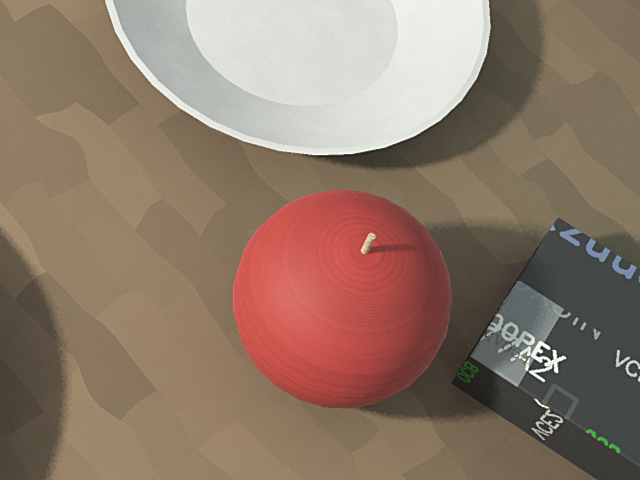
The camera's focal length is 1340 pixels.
Find the distance between pixel x=157, y=42 and the camera. Report lengths in cm.
Answer: roughly 54.2 cm
distance camera pixel x=325, y=101
Report lengths in cm.
Answer: roughly 55.7 cm
For this image, is pixel x=239, y=121 less than 80 cm away from the camera? Answer yes or no.
Answer: yes
What's the front-to-back distance from pixel x=403, y=321 to pixel x=310, y=86, relative to the camera (cm)?
Answer: roughly 11.4 cm
How far is pixel x=157, y=42 to pixel x=310, y=86 (cm)?
Answer: roughly 6.6 cm
Depth estimate for pixel x=422, y=71, please. Report lengths in cm.
Answer: roughly 56.5 cm
What is the Euclidean distance between pixel x=563, y=270 and pixel x=239, y=121 (cm)?
Answer: roughly 13.8 cm
In this picture, how far from the camera is pixel x=563, y=270 (cm)?
Answer: roughly 51.2 cm
